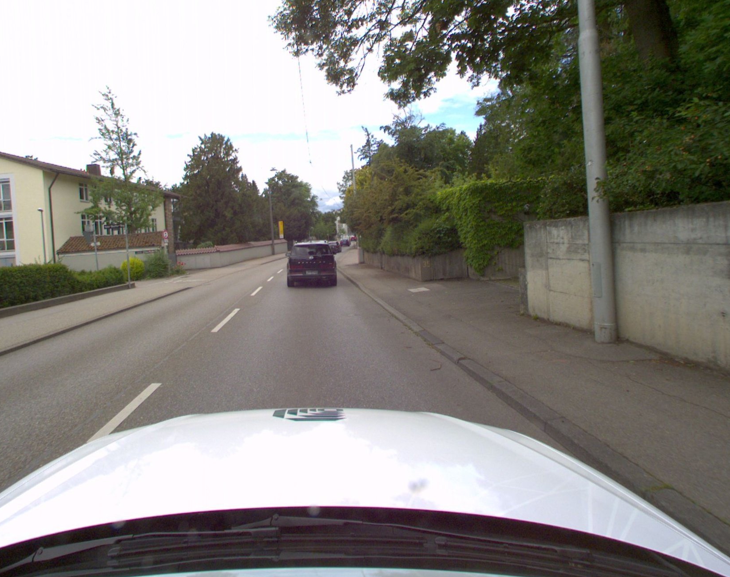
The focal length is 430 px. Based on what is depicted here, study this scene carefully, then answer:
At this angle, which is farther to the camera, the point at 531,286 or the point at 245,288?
the point at 245,288

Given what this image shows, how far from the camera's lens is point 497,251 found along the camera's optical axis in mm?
13676

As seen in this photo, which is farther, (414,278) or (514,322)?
(414,278)

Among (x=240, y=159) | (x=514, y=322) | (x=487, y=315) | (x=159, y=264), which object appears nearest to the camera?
(x=514, y=322)

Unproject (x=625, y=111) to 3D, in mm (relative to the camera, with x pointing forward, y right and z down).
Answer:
(6828, 3804, -2632)

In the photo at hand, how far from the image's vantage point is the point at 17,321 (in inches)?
377

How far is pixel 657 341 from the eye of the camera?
5.40 meters

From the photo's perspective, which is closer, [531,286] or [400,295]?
[531,286]

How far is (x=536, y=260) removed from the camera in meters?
7.65

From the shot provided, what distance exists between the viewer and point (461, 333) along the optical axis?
280 inches

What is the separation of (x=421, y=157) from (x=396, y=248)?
49.0m

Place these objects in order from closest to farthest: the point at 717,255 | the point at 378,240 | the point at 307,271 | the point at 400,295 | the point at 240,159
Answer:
1. the point at 717,255
2. the point at 400,295
3. the point at 307,271
4. the point at 378,240
5. the point at 240,159

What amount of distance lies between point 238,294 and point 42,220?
2517cm

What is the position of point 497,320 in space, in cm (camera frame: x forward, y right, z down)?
(775, 215, 50)

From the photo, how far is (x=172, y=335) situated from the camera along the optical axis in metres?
7.36

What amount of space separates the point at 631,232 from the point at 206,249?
34.1 m

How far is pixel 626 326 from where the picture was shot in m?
5.83

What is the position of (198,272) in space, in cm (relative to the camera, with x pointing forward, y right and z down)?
(3043, -1247, -116)

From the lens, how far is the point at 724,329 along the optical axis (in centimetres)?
459

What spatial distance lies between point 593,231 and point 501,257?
8.00 meters

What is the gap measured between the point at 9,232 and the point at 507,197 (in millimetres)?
36572

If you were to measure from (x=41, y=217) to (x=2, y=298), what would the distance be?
73.2ft

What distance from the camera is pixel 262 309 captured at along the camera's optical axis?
10257 millimetres
